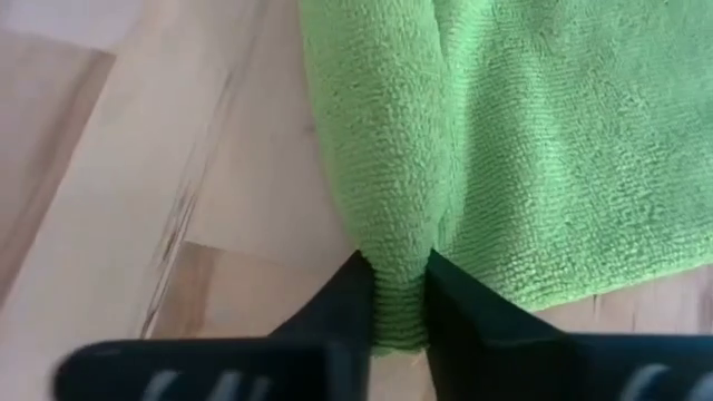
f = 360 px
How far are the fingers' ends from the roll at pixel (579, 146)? Measured from the fingertips, the roll at pixel (579, 146) is 75 millimetres away.
